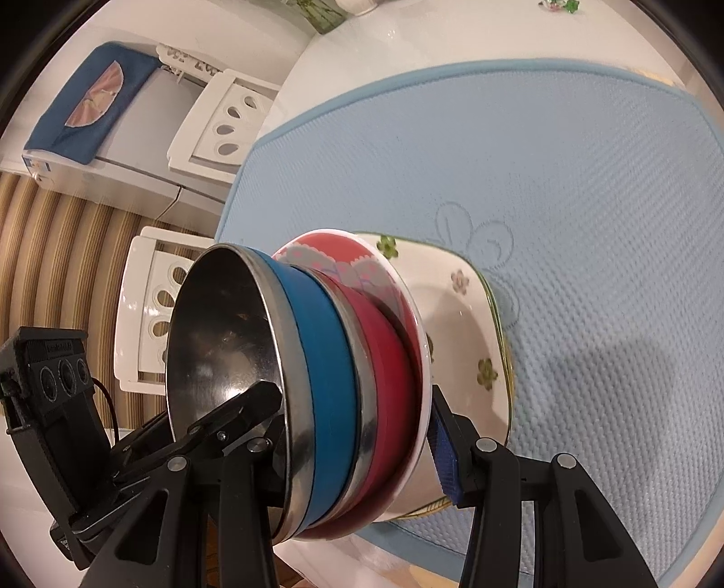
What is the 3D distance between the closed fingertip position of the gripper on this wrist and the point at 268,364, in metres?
0.054

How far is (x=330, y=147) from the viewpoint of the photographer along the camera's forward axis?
0.983ft

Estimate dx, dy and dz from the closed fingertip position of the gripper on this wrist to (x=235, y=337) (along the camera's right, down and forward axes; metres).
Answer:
(-0.069, -0.026, 0.009)

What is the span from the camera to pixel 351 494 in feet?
0.282

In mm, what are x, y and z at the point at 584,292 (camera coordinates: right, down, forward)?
(138, -16, 135)

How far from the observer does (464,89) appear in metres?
0.199

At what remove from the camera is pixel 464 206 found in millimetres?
192

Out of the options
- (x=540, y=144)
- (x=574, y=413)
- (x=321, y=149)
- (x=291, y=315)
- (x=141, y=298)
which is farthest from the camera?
(x=141, y=298)

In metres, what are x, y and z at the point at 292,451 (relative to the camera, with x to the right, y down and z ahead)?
(-0.018, 0.034, 0.065)

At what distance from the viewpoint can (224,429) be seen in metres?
0.101

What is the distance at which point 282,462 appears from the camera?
0.238 ft

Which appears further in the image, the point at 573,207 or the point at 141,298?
the point at 141,298

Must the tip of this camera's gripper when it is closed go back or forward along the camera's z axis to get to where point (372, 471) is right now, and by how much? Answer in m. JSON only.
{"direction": "back", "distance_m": 0.041}

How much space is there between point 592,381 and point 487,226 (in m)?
0.128

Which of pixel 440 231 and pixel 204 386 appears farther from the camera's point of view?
pixel 440 231

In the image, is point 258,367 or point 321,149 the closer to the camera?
point 258,367

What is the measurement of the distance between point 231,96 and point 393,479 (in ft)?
2.743

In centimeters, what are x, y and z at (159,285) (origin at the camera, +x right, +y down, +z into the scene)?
(-44.7, -7.0, 49.8)

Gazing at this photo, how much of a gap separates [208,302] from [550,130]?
0.892 feet

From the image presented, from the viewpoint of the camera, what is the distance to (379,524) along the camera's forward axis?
0.630ft

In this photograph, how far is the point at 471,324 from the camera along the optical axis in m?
0.134

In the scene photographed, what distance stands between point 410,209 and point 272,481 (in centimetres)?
21.6

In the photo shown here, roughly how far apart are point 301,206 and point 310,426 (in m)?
0.295

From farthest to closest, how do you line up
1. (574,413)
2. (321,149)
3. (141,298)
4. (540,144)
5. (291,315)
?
(141,298), (321,149), (540,144), (574,413), (291,315)

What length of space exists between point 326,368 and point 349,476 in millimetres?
38

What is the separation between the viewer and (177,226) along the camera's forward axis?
124.4 centimetres

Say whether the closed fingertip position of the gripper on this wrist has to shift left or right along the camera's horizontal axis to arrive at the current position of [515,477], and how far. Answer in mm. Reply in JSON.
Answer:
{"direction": "right", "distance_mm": 40}
